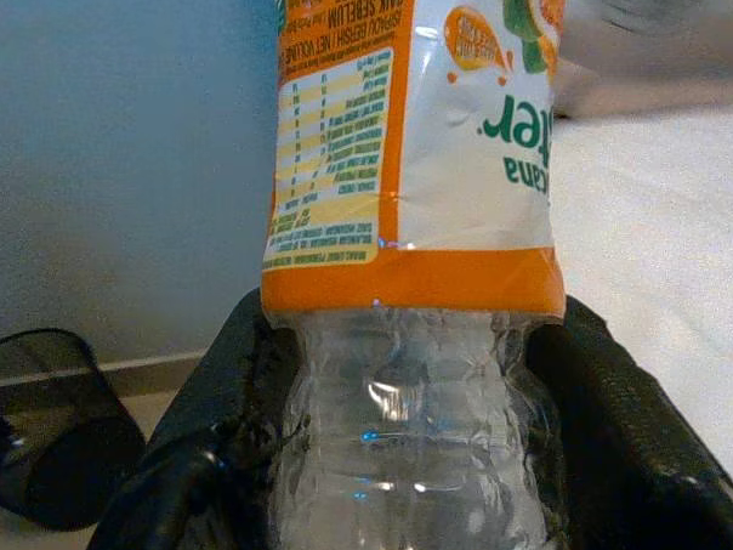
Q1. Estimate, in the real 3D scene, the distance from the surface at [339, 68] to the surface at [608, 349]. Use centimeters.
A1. Estimated: 5.7 cm.

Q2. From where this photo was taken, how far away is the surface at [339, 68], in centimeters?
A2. Somewhere near 7.1 cm.

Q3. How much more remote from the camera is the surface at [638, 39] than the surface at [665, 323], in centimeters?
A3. About 16.7 cm.

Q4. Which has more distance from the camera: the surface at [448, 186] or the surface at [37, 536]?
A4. the surface at [37, 536]

